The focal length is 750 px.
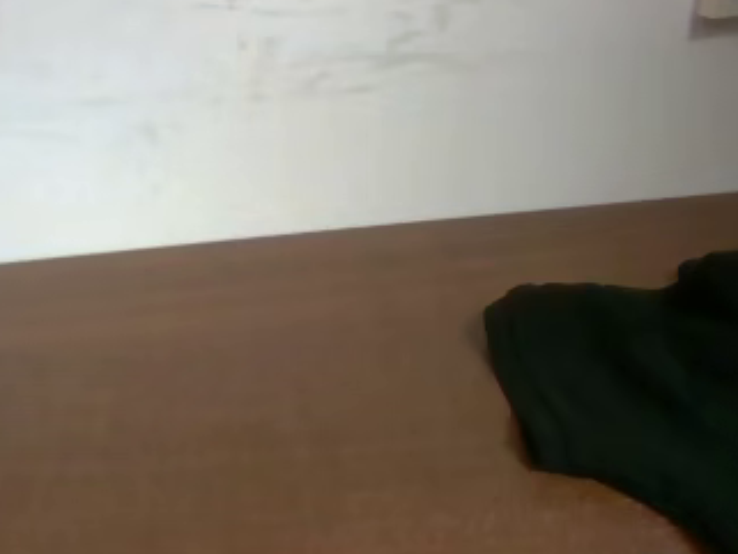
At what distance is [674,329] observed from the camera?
0.468 metres

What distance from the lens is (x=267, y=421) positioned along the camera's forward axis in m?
0.407

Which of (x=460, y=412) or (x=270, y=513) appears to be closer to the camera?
(x=270, y=513)

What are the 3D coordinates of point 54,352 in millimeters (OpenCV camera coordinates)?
(-210, 50, 473)

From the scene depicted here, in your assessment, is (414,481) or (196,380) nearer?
(414,481)

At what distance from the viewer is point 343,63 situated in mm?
579

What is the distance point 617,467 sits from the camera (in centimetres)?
36.9

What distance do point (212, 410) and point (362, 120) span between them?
28.3 cm

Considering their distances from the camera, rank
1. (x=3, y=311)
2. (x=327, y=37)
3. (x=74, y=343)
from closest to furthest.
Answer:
(x=74, y=343)
(x=3, y=311)
(x=327, y=37)

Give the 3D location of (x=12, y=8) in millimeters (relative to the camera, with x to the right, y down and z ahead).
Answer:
(-260, -197, 524)

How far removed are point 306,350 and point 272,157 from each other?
194mm

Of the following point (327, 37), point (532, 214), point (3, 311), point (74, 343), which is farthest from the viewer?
point (532, 214)

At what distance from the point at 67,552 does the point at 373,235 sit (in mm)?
387

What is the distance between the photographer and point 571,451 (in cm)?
38.0

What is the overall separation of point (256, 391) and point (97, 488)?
11.0 cm

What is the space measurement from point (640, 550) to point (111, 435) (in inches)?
10.51

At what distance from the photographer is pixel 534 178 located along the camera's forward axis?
0.641 m

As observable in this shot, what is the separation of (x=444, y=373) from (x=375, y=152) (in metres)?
0.229

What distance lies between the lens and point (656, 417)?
40.7 centimetres

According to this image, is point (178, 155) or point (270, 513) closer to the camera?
point (270, 513)

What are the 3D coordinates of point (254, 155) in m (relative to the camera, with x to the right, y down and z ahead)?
(-0.093, -0.097, 0.597)

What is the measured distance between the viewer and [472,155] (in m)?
0.626

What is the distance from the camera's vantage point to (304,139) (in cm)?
59.9
